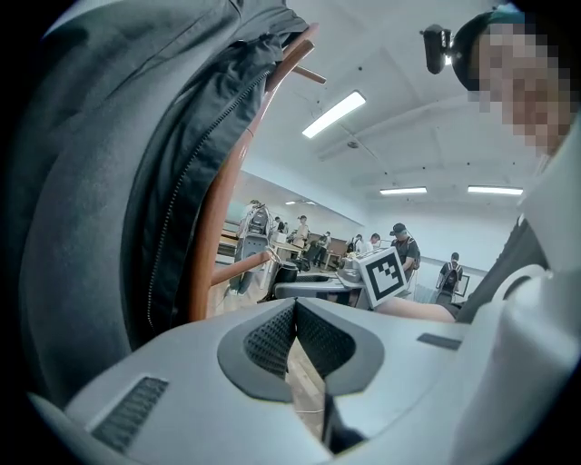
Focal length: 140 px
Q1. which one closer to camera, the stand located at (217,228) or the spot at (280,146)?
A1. The stand located at (217,228)

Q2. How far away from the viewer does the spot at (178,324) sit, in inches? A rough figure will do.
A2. 5 in

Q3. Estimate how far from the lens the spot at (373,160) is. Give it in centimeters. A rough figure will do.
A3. 293 cm

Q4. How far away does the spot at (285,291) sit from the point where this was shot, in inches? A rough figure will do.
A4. 7 in

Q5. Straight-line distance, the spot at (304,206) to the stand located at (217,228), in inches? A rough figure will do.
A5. 174 in

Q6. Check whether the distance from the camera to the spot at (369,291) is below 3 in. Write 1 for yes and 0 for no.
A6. 0

